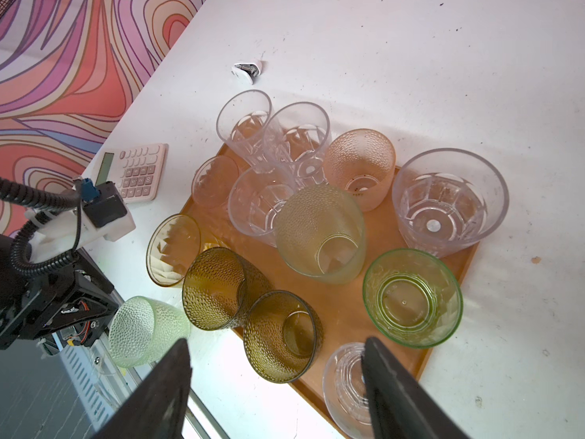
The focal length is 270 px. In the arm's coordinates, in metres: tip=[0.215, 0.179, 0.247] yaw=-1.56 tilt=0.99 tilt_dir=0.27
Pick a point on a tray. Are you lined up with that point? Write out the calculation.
Tray: at (336, 301)
Going straight down, the gripper lands at: (340, 347)
Offset right in the picture ≈ -0.009 m
Offset up in the picture ≈ 0.043 m
Picture right, in the arm's axes = (cos(yaw), sin(yaw)) = (cos(-1.56), sin(-1.56)) = (0.011, -1.000)
Picture up, in the arm's axes = (-sin(yaw), cos(yaw)) = (1.000, 0.011)
Move = offset right × picture right + offset up × picture up = -0.009 × (0.011, -1.000) + 0.043 × (1.000, 0.011) = (0.043, 0.009) m
Target = tip + move = (0.215, 0.179) + (0.043, 0.009) = (0.258, 0.188) m
Distance to move = √(0.043² + 0.009²) = 0.044 m
Lined up (within 0.02 m)? 0.044 ≥ 0.02, so no
